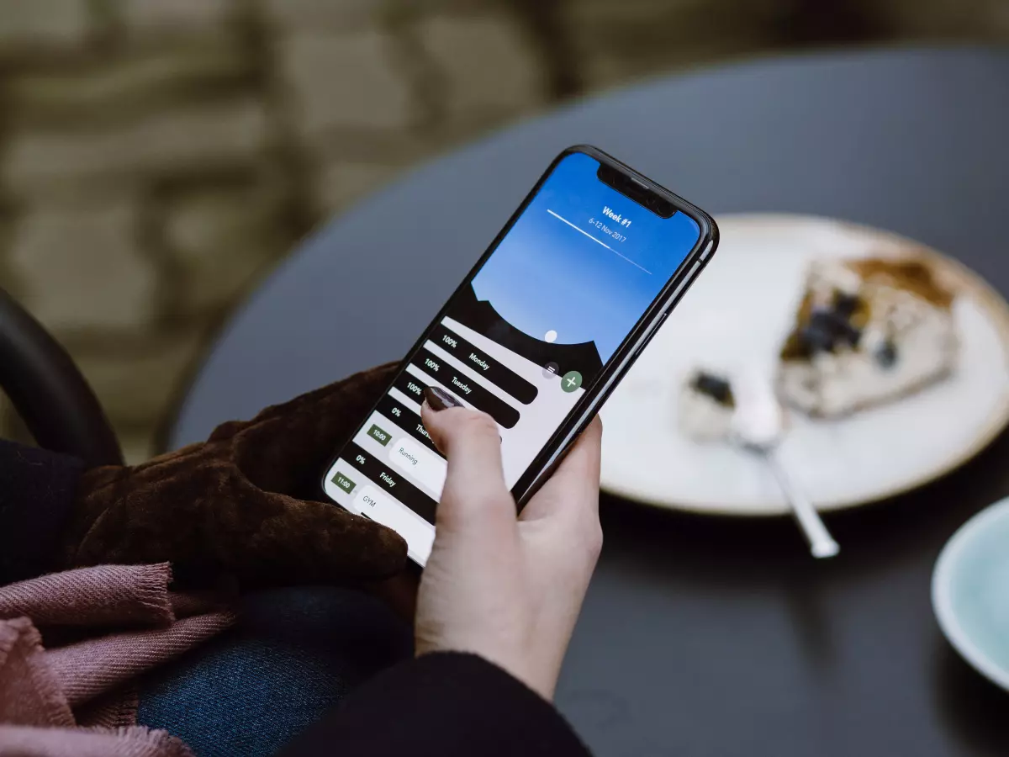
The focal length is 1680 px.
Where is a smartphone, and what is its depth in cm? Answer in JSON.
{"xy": [530, 336], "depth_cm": 56.3}
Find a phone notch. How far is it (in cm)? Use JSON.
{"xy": [636, 190], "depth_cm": 56.6}
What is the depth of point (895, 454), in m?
0.623
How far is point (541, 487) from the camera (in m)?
0.538
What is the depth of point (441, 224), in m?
0.773
